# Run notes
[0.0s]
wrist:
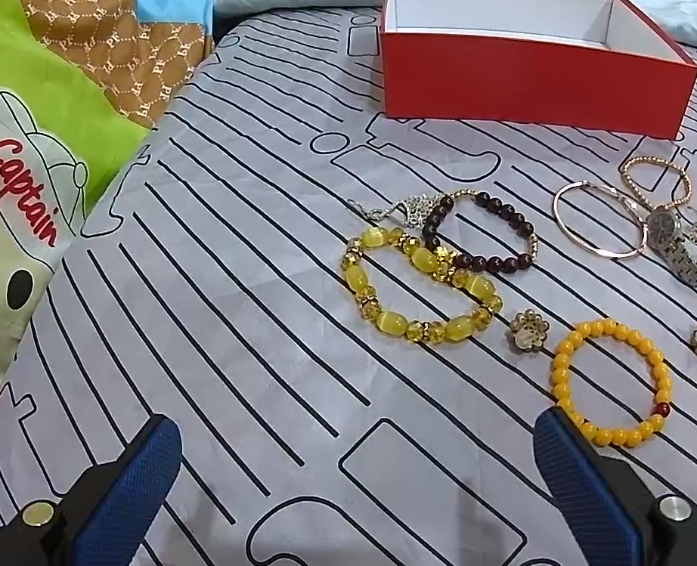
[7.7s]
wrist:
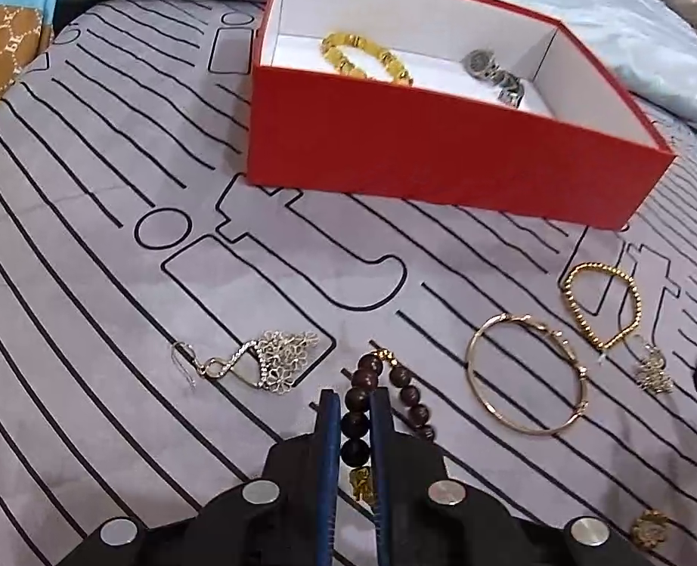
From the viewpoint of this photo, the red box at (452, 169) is 0.217 m away.
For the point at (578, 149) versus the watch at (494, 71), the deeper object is the watch at (494, 71).
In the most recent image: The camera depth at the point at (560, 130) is 0.194 m.
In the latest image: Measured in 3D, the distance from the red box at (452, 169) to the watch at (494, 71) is 0.170 m.
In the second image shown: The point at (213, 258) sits 0.193 m from the camera.
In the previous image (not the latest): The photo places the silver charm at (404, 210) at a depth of 0.257 m.
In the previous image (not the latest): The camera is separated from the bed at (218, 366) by 0.207 m.
